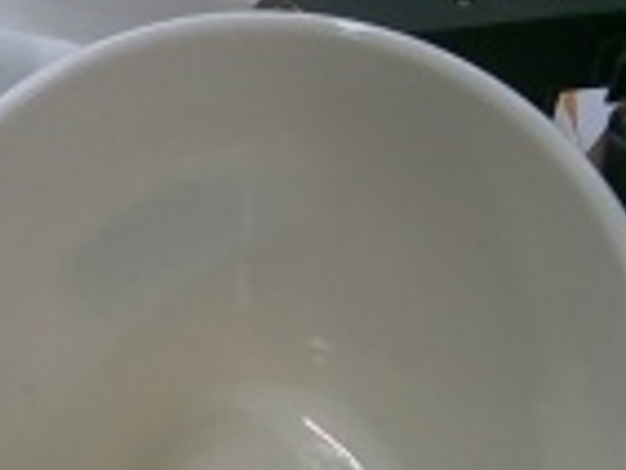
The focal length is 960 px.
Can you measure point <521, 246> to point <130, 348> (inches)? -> 2.0 in
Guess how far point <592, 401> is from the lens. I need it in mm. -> 97 mm
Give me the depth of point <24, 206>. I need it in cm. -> 10.2 cm
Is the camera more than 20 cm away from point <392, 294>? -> No
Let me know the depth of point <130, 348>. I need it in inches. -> 4.8 in
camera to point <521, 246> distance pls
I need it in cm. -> 10.2 cm
